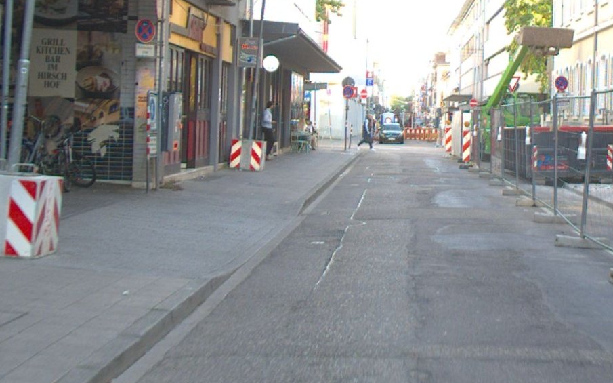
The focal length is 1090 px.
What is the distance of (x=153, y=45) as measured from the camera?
20003 mm

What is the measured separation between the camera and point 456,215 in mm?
17779

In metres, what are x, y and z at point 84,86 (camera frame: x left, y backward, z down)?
(4.07, -20.69, -1.86)

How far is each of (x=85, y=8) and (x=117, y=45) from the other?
2.81ft

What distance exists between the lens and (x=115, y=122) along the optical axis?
816 inches

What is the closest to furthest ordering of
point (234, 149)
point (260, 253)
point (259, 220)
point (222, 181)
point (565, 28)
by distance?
point (260, 253), point (259, 220), point (222, 181), point (234, 149), point (565, 28)

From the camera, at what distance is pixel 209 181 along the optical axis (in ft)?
74.2

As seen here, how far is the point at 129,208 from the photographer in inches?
661

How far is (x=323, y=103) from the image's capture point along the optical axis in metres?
78.5

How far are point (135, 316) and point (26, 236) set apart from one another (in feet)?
10.6

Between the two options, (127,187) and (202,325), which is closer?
(202,325)

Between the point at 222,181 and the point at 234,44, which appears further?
the point at 234,44

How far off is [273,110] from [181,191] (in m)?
15.2

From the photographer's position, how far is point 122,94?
67.8 feet

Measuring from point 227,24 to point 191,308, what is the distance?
64.4ft

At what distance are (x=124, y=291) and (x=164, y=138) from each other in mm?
11374

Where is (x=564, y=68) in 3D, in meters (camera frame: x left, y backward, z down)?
(-11.33, -47.17, -5.14)

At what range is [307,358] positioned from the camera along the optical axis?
7136mm

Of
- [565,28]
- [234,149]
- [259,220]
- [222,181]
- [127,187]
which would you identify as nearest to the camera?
[259,220]

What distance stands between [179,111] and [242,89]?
32.1ft

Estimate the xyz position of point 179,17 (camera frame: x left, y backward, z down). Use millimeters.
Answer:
(2540, -22233, -3345)

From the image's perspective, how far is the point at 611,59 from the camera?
36786 mm
